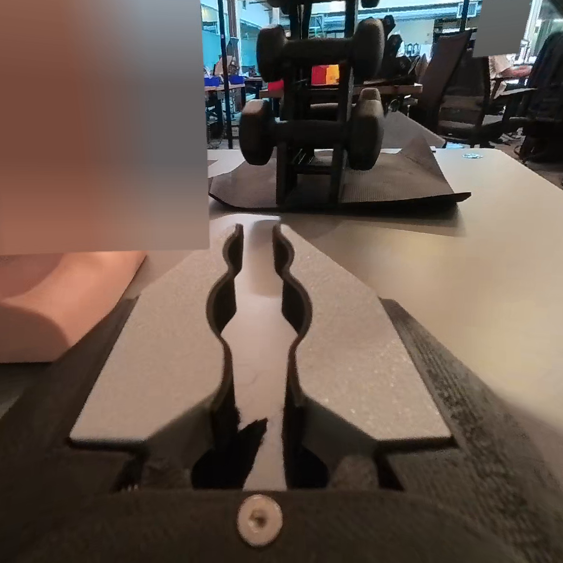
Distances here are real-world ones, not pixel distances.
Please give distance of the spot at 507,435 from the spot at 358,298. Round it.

About 0.04 metres.

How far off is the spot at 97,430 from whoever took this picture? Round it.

About 0.06 metres.

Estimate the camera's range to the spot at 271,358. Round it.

About 0.25 metres.

